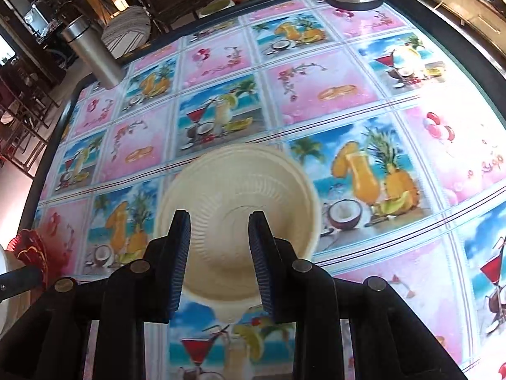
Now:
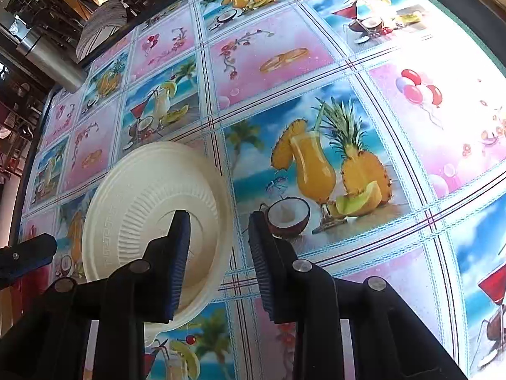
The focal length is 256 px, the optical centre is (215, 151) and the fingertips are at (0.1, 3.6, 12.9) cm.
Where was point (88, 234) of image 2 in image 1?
[160, 222]
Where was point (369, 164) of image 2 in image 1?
[403, 179]
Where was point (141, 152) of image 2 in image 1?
[224, 152]
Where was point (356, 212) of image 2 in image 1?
[395, 212]
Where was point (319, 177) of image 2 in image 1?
[368, 185]
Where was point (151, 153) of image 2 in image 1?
[237, 154]
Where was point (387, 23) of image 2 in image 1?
[417, 74]
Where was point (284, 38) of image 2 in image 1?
[336, 74]
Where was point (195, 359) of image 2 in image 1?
[259, 340]
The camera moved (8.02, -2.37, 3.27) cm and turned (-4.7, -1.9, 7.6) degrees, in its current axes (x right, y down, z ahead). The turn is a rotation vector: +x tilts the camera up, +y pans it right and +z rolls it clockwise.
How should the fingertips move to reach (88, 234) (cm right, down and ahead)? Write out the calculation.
Match in image 1: (160, 222)
Lens distortion: too large to triangulate
Depth by eye: about 20.1 cm
Right of the camera: about -11.4 cm
Down from the camera: about 7.5 cm
From the fingertips = (right, down, depth) - fingertips = (-11.4, 7.5, 20.1) - (0.1, 3.6, 12.9) = (-11.5, 3.9, 7.2) cm
Between the fingers? no
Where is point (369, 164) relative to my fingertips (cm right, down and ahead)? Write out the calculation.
Match in image 1: (403, 179)
Lens distortion: too large to triangulate
Depth by eye: about 16.2 cm
Right of the camera: about 11.2 cm
Down from the camera: about 0.9 cm
From the fingertips = (right, down, depth) - fingertips = (11.2, 0.9, 16.2) - (0.1, 3.6, 12.9) = (11.1, -2.7, 3.3) cm
Between the fingers? no
